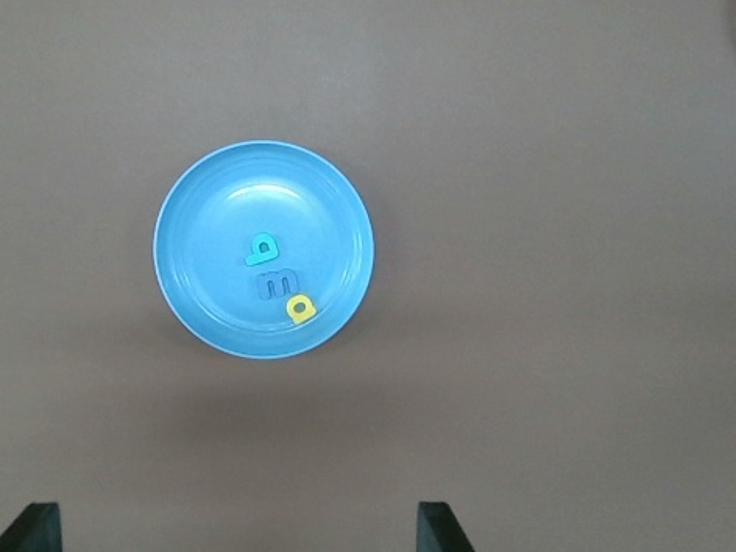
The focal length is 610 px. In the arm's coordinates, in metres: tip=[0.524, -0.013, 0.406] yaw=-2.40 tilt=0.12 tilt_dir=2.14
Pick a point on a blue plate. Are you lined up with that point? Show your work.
Blue plate: pixel (262, 240)
Going straight down, the gripper lands at: (276, 266)
Offset right in the image ≈ -0.013 m
Offset up in the image ≈ 0.024 m
Image right, in the arm's axes = (cos(yaw), sin(yaw)) = (cos(-2.40), sin(-2.40)) = (-0.737, -0.675)
Image up, in the arm's axes = (-sin(yaw), cos(yaw)) = (0.675, -0.737)
Move = offset right · image right + offset up · image up = -0.013 · (-0.737, -0.675) + 0.024 · (0.675, -0.737) = (0.026, -0.009) m
Goal = tip + move = (0.524, -0.013) + (0.026, -0.009) = (0.550, -0.022) m
Distance to move = √(0.026² + (-0.009)²) = 0.028 m
Lined up (within 0.02 m)? 0.028 ≥ 0.02, so no
